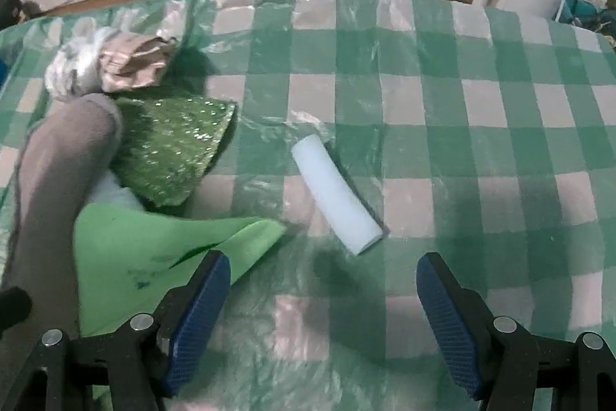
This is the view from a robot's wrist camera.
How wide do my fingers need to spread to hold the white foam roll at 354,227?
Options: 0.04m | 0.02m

0.02m

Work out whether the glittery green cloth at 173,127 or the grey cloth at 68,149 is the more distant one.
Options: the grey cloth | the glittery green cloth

the glittery green cloth

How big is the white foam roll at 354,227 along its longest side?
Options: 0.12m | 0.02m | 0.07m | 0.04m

0.07m

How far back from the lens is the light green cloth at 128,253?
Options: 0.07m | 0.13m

0.13m

